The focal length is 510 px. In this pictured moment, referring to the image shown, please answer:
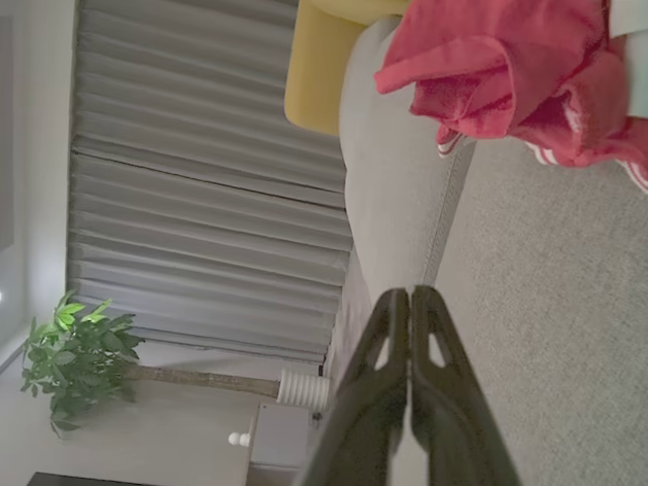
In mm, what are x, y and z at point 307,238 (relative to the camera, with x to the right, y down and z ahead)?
(-119, -35, 3994)

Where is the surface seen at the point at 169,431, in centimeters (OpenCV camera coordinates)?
(-97.7, 121.2, 337.1)

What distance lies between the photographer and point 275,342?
168.75 inches

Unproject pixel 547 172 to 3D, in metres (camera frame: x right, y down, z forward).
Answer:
(0.111, -0.036, 0.240)

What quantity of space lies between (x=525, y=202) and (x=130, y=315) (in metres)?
3.549

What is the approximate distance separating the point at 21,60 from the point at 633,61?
4.134 m

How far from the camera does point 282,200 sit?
390.4cm

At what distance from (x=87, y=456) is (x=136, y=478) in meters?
0.347

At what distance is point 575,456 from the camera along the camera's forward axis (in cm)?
17.2

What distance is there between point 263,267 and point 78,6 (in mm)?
2096

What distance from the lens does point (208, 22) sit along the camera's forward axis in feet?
11.590

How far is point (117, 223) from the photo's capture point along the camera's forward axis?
4004 mm

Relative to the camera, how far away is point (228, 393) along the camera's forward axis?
147.25 inches

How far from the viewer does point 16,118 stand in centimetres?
367.3

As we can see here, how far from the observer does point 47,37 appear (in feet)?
11.663

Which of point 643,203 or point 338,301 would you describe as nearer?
point 643,203

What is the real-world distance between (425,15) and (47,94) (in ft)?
13.232

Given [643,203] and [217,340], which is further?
[217,340]

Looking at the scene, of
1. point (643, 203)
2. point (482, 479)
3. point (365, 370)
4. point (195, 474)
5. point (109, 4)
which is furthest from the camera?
point (109, 4)

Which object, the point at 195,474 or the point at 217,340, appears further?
the point at 217,340

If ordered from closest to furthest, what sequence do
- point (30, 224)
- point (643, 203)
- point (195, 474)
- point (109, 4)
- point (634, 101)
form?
point (634, 101), point (643, 203), point (195, 474), point (109, 4), point (30, 224)

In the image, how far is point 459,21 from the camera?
189 millimetres
